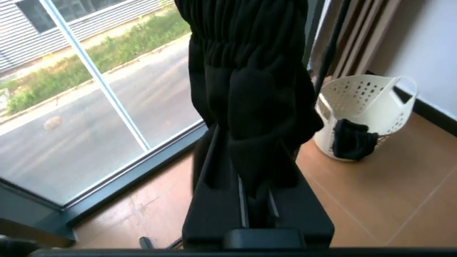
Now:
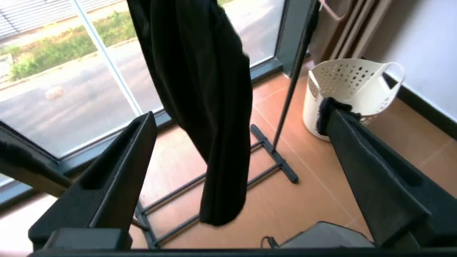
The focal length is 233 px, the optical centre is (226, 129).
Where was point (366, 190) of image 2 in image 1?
on the gripper
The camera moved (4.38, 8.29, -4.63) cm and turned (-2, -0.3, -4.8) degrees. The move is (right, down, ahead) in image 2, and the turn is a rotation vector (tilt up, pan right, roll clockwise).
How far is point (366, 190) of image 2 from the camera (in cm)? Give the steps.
In image 1: it moves with the camera, so can't triangulate
Depth by eye ~ 15.3 cm
